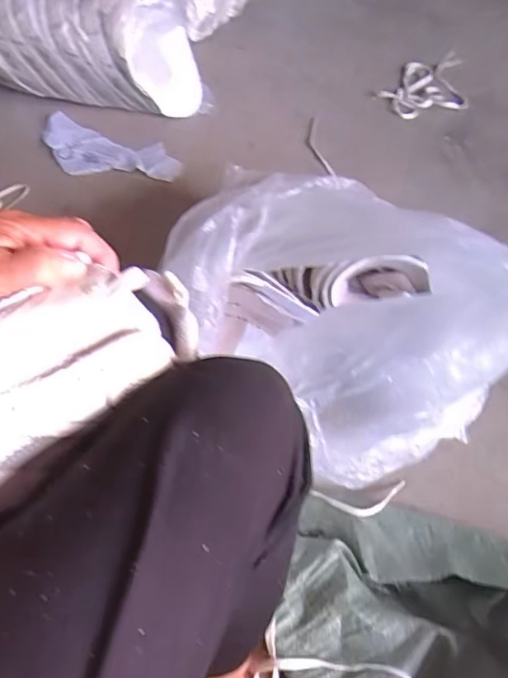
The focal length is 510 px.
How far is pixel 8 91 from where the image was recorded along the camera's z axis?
109.6cm

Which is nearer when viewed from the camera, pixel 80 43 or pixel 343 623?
pixel 343 623

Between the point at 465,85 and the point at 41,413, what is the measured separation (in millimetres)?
1106

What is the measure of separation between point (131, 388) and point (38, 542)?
9.2cm

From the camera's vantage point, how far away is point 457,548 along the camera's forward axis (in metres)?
0.573

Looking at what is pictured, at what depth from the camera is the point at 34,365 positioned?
27.3cm

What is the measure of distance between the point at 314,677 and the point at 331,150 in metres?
0.867

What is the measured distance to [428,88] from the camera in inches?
40.49

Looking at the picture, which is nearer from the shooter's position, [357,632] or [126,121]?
[357,632]

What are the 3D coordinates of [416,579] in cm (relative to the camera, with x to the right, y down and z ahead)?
(17.4, 25.8, 55.2)

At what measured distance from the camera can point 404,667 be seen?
1.561ft

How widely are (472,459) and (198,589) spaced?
20.63 inches

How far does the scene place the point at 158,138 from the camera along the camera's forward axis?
43.05 inches

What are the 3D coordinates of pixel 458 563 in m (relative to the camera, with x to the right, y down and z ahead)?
(0.222, 0.244, 0.559)

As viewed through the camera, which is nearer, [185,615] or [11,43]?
[185,615]

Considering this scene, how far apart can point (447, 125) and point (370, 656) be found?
3.096 feet

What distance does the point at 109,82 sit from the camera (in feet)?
3.356

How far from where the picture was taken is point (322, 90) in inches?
43.83

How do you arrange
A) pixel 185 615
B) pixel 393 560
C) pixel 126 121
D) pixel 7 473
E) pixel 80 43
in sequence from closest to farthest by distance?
pixel 185 615 → pixel 7 473 → pixel 393 560 → pixel 80 43 → pixel 126 121

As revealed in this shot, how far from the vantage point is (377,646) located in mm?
488

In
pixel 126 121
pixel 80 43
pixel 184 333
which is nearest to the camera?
pixel 184 333

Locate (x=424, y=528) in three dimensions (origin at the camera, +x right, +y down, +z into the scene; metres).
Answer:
(0.198, 0.220, 0.597)

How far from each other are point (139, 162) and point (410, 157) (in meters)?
0.512
